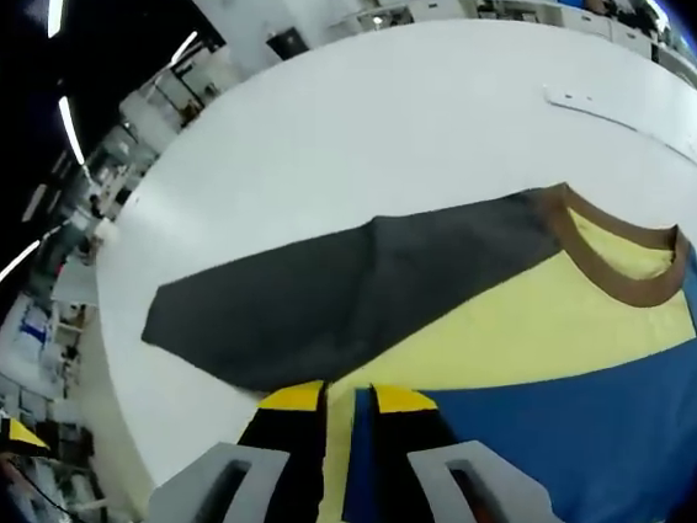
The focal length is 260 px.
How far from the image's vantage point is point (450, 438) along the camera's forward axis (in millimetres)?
65

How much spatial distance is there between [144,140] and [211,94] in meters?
1.618

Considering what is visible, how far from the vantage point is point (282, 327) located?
18.0 cm

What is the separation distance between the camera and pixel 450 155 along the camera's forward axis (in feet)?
0.666

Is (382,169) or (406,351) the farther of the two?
(382,169)

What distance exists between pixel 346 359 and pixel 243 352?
92 mm

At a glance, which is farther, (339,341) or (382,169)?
(382,169)

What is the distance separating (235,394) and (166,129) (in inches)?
227.77

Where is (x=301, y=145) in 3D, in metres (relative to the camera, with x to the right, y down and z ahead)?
(-0.062, -0.154, 0.319)

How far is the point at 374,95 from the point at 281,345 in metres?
0.345

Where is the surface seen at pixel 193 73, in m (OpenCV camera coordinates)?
(-2.986, -3.710, 3.418)

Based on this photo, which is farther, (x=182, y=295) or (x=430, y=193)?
(x=182, y=295)

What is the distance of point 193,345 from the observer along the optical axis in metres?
0.216

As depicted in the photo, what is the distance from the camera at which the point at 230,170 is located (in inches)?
15.37

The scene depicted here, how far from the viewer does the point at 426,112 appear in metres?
0.251

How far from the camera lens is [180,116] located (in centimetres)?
388.9

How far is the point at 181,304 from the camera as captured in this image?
10.19 inches

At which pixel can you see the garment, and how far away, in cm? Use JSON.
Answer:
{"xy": [538, 332], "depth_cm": 11.0}
